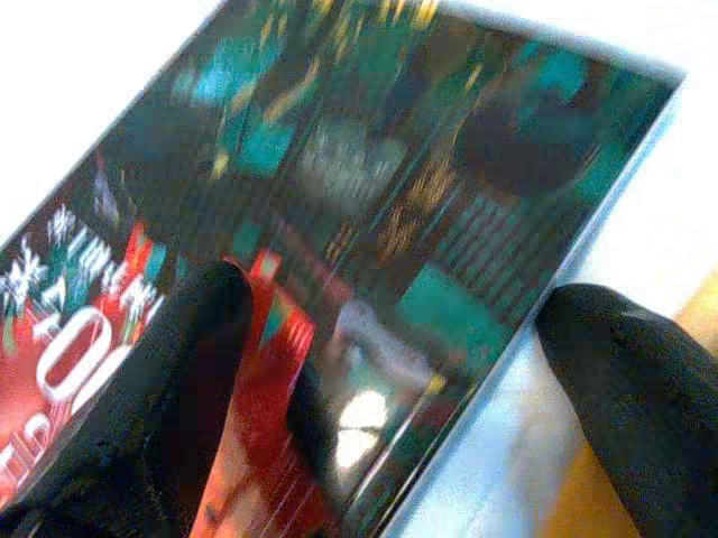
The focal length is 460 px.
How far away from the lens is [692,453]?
6.0cm

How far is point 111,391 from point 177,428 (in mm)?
10

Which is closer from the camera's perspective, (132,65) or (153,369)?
(153,369)

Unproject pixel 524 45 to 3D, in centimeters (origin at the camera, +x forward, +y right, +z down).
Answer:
(11.1, 4.1, -5.4)

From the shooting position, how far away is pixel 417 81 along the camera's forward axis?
120 millimetres

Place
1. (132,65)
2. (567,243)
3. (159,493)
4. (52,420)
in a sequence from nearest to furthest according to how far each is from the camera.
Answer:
(159,493), (567,243), (52,420), (132,65)

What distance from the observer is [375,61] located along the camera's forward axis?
127 mm

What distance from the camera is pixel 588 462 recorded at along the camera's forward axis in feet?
0.30

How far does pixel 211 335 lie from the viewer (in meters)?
0.08

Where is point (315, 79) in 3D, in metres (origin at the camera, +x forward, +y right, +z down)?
(0.130, -0.012, -0.054)

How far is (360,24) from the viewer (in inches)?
5.19

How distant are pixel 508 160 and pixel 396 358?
0.05 m

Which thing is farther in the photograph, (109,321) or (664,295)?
(109,321)

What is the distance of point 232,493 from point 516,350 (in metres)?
0.07

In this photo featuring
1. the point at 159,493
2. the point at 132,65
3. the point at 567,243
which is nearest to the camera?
the point at 159,493

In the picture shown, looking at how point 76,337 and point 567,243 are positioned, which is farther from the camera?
point 76,337

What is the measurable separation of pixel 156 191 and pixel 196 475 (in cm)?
9.1

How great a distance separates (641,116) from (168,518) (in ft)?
0.38

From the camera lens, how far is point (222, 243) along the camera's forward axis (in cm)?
12.1

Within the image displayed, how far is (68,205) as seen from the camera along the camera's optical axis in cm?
14.4

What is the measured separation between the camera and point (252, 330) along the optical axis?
0.354 ft

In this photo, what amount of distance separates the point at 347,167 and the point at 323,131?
0.046 feet

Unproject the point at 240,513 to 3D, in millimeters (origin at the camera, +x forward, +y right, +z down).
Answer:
(100, -25, 54)
